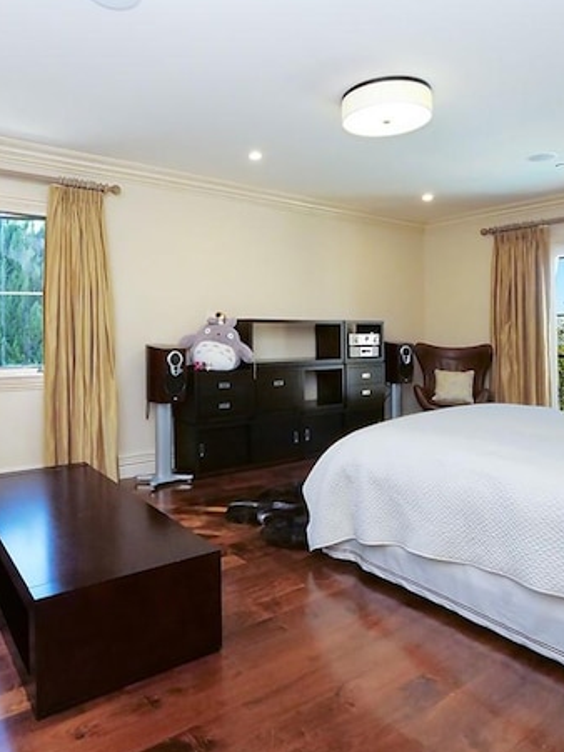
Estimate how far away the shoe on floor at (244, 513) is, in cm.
327.3
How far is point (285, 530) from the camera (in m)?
2.926
